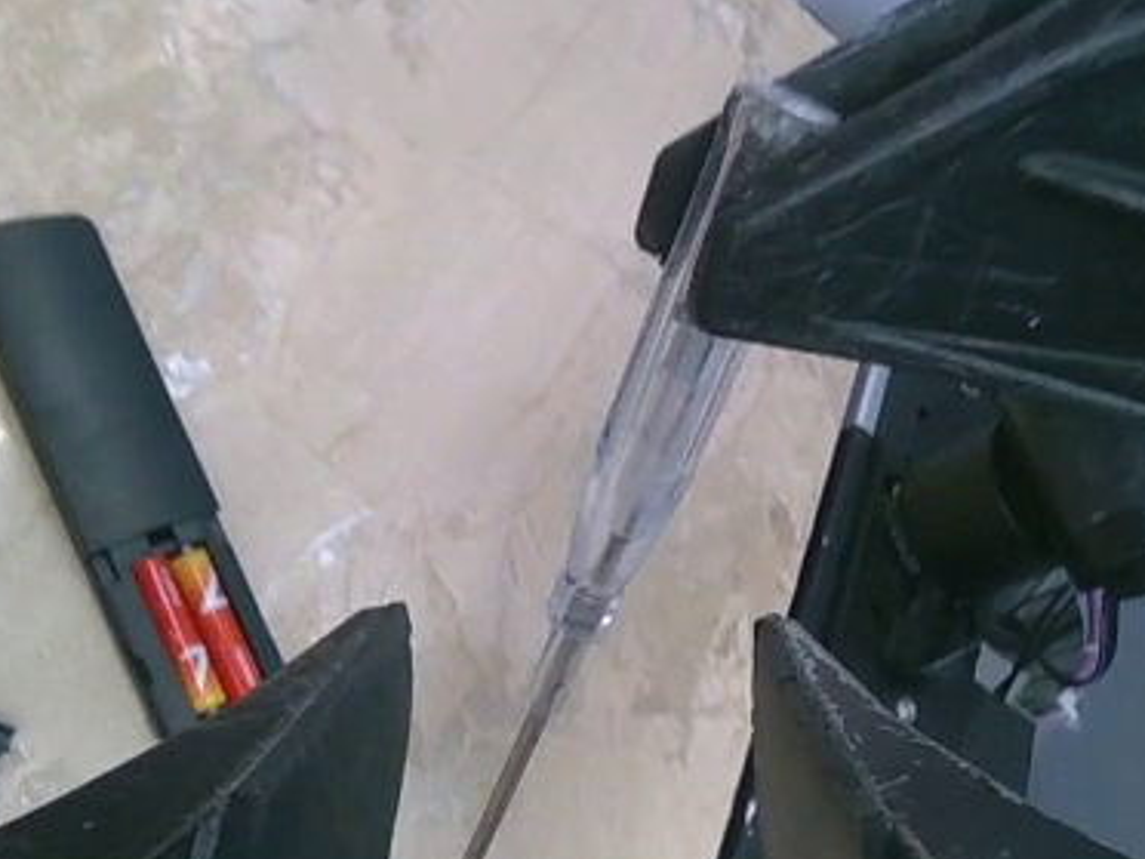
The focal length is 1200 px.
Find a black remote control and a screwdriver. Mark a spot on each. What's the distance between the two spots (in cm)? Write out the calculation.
Black remote control: pixel (100, 398), depth ~ 32.2 cm
Screwdriver: pixel (629, 469), depth ~ 13.9 cm
Gap across the image ~ 14.6 cm
Depth gap = 32.2 - 13.9 = 18.3 cm
Total distance = sqrt(gap across the image**2 + depth gap**2) = sqrt(14.6**2 + 18.3**2) = 23.4 cm
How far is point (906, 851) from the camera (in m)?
0.08
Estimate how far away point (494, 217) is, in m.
0.44
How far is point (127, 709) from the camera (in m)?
0.31
